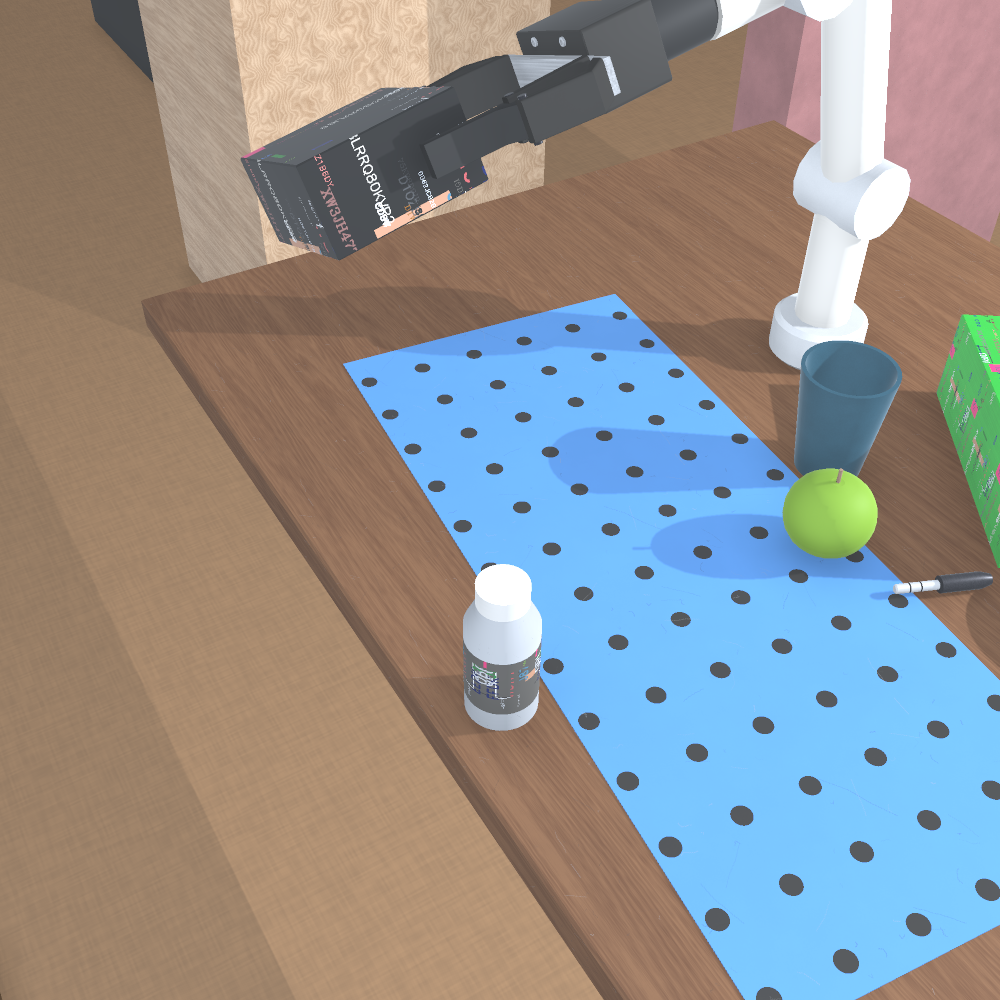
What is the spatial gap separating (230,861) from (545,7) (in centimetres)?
148.6

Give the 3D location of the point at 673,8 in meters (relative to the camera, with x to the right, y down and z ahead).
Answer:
(0.093, -0.263, 0.628)

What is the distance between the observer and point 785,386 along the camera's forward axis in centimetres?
91.5

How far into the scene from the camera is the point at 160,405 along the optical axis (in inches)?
86.55

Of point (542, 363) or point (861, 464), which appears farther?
point (542, 363)

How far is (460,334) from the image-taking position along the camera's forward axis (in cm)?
96.2

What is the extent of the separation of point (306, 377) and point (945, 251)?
0.592 meters

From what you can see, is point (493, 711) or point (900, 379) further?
point (900, 379)

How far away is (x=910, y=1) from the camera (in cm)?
161.3

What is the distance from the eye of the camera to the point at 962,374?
0.853 metres

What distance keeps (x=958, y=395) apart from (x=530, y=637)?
42.2cm

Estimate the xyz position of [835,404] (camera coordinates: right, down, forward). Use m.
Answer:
(0.221, -0.063, 0.774)

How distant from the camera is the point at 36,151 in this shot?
9.722 ft

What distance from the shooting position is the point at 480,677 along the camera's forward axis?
2.109 feet

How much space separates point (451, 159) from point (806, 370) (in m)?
0.326

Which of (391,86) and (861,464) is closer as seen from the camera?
(861,464)

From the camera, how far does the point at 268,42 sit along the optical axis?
1816 millimetres
